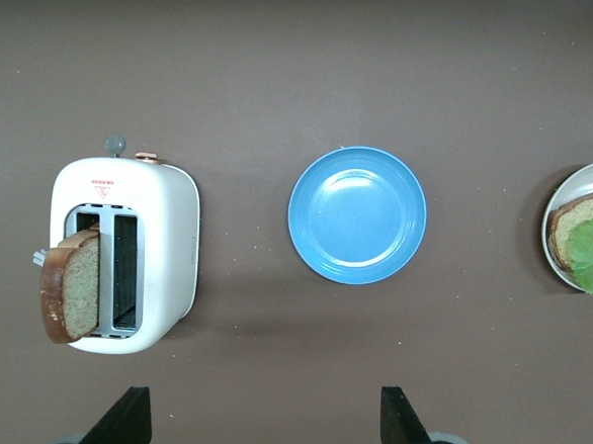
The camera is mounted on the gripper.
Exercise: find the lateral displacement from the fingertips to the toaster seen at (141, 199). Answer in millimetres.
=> 152 millimetres to the left
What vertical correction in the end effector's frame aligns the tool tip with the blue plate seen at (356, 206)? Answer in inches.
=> 3.3 inches up
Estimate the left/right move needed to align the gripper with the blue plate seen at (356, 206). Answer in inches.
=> 4.1 inches to the right
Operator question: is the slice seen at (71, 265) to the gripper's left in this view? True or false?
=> True
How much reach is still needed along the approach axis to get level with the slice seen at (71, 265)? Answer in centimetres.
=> 21.3 centimetres
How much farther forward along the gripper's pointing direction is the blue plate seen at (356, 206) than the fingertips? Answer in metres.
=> 0.422 metres
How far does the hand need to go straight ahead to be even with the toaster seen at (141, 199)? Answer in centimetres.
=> 26.5 centimetres
